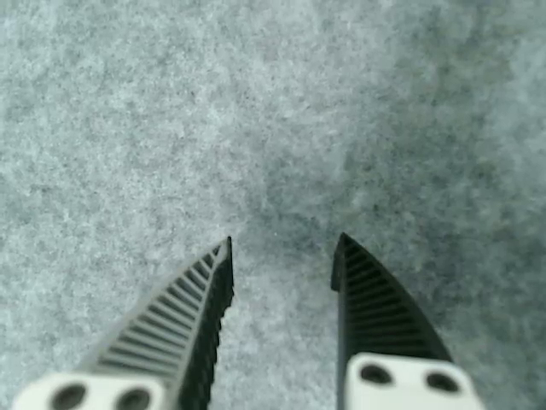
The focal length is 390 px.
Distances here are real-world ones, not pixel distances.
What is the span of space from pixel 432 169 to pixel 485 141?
1.5cm

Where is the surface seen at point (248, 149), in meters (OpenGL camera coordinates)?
(-0.005, 0.016, -0.123)

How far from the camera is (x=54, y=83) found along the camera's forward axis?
5.48 inches

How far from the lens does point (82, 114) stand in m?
0.137

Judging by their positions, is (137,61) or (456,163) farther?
(137,61)

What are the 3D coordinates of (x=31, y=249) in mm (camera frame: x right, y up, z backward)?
(-86, -18, -144)

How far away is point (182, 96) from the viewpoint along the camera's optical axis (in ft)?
0.420

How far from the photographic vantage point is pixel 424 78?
0.110m

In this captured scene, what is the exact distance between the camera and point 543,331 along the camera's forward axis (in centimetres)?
10.6

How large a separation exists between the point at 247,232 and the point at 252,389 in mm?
50

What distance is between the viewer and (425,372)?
0.071 meters

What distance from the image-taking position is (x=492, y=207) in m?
0.108

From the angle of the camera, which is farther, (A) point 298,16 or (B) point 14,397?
(B) point 14,397

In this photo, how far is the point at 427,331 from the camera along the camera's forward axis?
3.31 inches

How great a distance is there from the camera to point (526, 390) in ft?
0.352

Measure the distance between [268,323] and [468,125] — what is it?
3.26 inches

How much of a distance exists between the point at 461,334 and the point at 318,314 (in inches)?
1.60

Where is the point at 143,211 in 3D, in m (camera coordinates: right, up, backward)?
(-0.041, -0.004, -0.132)

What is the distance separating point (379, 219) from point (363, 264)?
0.055ft

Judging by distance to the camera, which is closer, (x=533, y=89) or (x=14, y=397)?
(x=533, y=89)

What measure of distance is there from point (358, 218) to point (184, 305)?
56 millimetres
